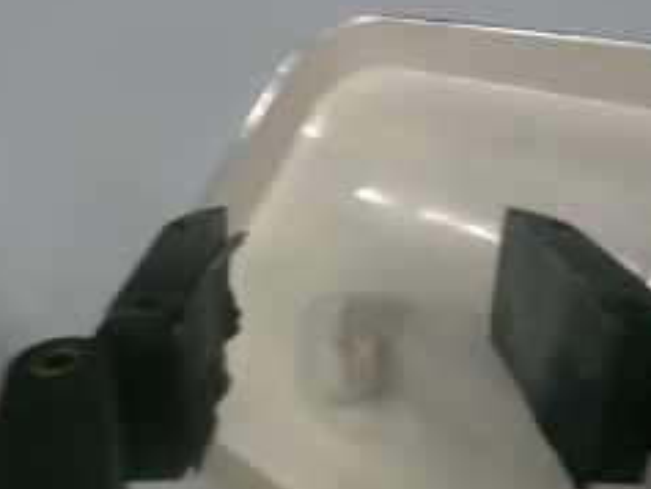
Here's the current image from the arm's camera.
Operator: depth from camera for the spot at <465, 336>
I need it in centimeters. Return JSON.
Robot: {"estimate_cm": 15.9}
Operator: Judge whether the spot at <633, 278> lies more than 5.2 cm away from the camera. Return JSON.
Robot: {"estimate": true}
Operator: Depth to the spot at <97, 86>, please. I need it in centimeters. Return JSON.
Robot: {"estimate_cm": 28.3}
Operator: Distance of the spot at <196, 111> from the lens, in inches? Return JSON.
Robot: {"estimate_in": 9.6}
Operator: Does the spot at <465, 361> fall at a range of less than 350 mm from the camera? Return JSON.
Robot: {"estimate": true}
